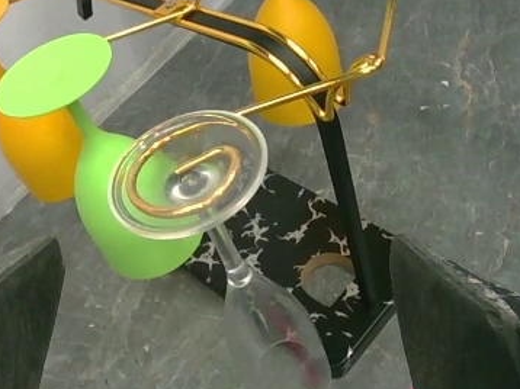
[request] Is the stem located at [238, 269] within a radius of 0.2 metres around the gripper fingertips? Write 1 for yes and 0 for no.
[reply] 1
